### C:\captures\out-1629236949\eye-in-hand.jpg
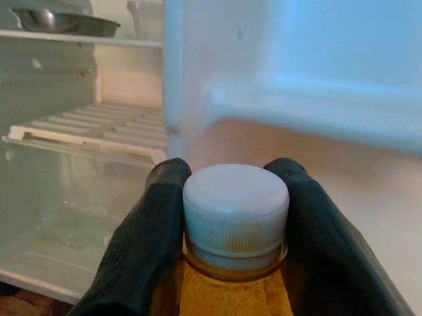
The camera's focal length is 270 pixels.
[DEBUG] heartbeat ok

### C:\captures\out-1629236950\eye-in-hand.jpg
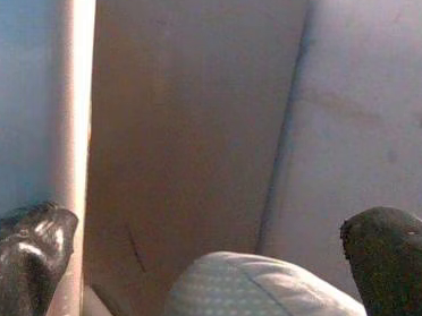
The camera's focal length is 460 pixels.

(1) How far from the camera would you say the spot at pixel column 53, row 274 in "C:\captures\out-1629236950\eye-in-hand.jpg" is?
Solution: 8.5 cm
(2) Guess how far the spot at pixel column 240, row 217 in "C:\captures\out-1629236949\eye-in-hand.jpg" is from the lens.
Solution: 6.3 cm
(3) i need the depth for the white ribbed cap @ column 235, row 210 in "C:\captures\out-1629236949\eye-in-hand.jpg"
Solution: 6.3 cm
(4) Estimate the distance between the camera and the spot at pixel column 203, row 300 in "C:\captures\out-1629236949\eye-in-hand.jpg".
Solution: 7.1 cm
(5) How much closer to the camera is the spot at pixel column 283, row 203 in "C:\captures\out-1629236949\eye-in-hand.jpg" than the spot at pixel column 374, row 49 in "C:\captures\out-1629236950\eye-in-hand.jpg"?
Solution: 62.4 cm
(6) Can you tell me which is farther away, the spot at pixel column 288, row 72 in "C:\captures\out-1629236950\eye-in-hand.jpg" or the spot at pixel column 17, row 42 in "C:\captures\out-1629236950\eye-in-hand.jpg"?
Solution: the spot at pixel column 288, row 72 in "C:\captures\out-1629236950\eye-in-hand.jpg"
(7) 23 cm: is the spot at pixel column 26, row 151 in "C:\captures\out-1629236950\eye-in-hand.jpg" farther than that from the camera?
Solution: no
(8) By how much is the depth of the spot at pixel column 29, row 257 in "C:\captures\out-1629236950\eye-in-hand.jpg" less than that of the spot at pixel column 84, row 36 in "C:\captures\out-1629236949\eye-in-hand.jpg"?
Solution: 34.0 cm
